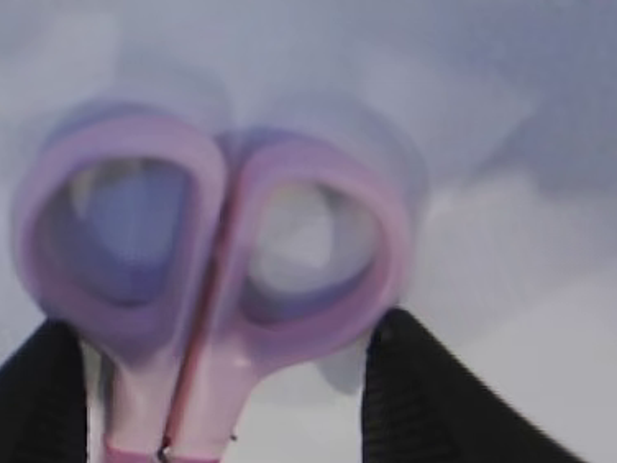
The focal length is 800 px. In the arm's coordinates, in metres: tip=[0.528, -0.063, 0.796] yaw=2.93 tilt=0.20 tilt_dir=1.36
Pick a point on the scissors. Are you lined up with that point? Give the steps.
Scissors: pixel (186, 332)
Spot straight below the gripper: (220, 334)
Error right in the image ~ -0.005 m
Error up in the image ~ 0.002 m
Image right, in the arm's axes = (cos(yaw), sin(yaw)) = (cos(2.93), sin(2.93)) = (-0.978, 0.210)
Image up, in the arm's axes = (-sin(yaw), cos(yaw)) = (-0.210, -0.978)
Move = error right * image right + error up * image up = -0.005 * (-0.978, 0.210) + 0.002 * (-0.210, -0.978) = (0.004, -0.003) m
New position = tip + move = (0.528, -0.063) + (0.004, -0.003) = (0.532, -0.066) m
Length of the move = sqrt(0.004**2 + (-0.003)**2) = 0.005 m
Lined up (within 0.02 m)? 0.005 < 0.02, so yes
